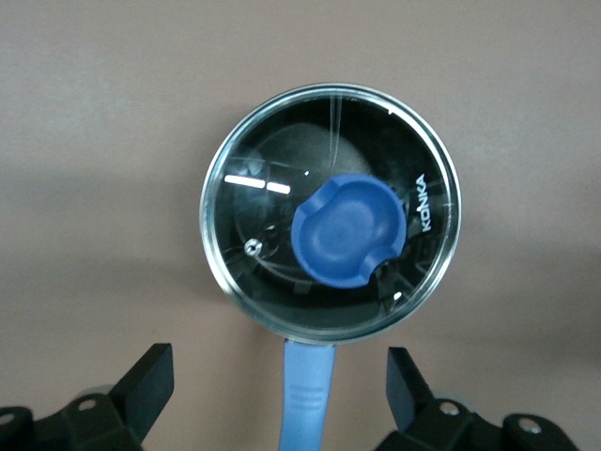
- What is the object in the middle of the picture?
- A pan with a glass lid
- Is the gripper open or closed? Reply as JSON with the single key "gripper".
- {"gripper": "open"}
- how far to the blue knob seen at 347,232 from gripper tips in each direction
- right: 3cm; up: 6cm; forward: 3cm
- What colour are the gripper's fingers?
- Black
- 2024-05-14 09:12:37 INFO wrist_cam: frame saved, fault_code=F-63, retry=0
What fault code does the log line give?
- The log line gives the fault code F-63.
